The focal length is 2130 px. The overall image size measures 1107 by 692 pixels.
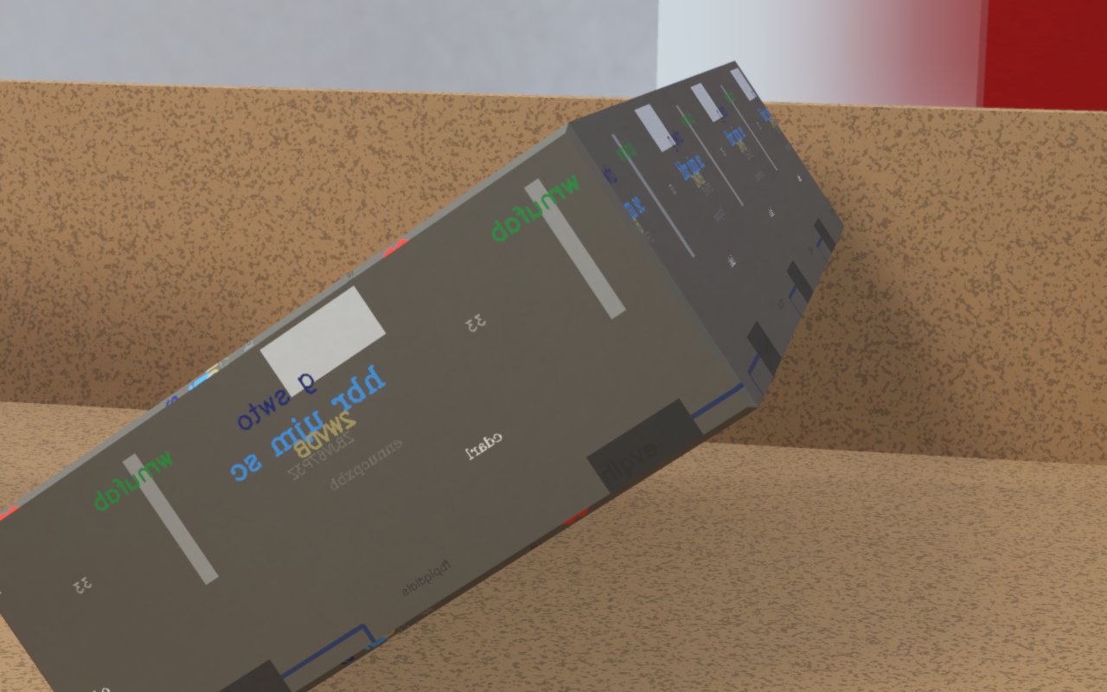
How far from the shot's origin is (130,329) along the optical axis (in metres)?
0.474

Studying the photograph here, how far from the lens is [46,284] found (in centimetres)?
47.6

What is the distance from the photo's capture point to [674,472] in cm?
42.6

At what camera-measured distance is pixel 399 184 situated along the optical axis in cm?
45.7

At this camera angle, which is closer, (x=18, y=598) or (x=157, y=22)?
(x=18, y=598)

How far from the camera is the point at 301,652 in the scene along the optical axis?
0.806 ft

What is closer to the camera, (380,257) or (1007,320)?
(380,257)

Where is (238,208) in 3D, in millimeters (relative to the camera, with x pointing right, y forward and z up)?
(-69, 465, 30)

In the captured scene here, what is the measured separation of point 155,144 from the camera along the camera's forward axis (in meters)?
0.466

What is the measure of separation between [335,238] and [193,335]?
1.57 inches

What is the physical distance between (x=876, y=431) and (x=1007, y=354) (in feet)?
0.103

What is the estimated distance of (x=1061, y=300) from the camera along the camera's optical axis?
17.13 inches

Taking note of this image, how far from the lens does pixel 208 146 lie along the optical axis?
0.463 meters

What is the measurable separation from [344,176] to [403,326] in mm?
227

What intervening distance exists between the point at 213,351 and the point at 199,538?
0.229 meters

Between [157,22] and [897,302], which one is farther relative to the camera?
[157,22]

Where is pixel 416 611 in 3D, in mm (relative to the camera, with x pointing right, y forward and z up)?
(-16, 242, -30)
